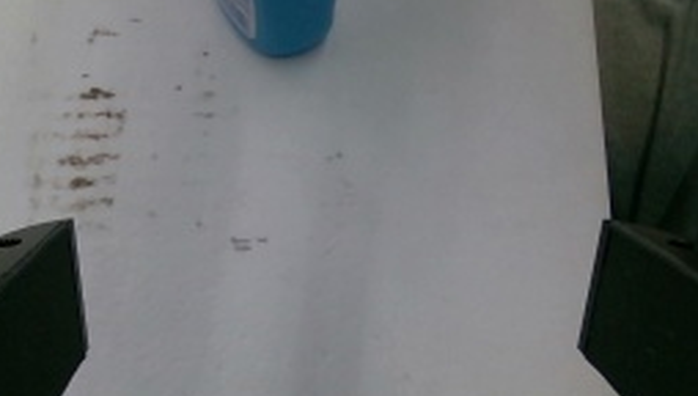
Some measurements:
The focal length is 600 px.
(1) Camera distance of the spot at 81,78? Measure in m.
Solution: 0.284
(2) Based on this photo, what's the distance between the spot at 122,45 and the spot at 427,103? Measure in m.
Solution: 0.153
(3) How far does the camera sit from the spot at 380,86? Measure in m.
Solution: 0.295
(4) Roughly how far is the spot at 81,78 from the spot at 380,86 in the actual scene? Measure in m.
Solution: 0.147
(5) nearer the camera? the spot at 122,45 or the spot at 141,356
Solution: spot at 141,356
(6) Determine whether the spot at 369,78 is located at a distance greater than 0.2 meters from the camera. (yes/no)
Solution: Yes.
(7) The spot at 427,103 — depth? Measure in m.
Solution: 0.294
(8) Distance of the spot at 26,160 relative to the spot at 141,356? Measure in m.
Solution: 0.110
